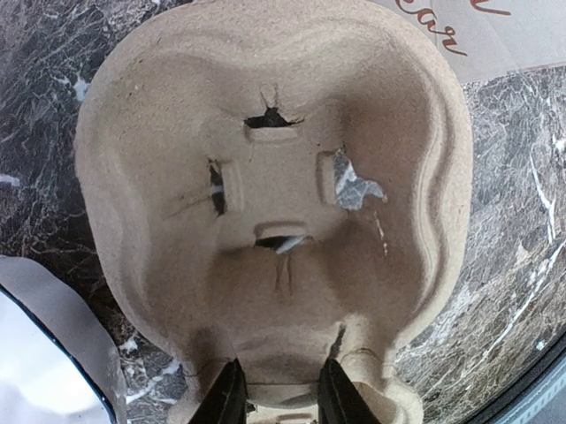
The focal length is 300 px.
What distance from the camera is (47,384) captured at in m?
0.128

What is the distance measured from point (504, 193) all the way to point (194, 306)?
167 millimetres

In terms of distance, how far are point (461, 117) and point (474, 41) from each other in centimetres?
4.6

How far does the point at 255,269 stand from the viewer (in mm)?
107

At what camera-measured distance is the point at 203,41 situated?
0.062 metres

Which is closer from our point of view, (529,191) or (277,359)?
(277,359)

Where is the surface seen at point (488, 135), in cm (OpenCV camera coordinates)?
(11.2, -4.1, 12.9)

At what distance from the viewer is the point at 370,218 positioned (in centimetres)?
10.0

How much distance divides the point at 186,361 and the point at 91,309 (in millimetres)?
80

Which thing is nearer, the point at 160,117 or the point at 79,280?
the point at 160,117

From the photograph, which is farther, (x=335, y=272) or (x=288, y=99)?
(x=335, y=272)

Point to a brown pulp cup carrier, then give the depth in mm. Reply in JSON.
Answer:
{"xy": [274, 177], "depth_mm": 110}

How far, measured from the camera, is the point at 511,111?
12.8cm

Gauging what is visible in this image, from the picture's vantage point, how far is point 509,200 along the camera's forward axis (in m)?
0.138

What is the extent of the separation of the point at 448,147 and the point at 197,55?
0.214 feet

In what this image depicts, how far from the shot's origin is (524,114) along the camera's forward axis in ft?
0.422

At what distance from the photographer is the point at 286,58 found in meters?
0.065

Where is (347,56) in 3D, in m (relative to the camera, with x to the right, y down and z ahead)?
(0.018, -0.039, 0.067)
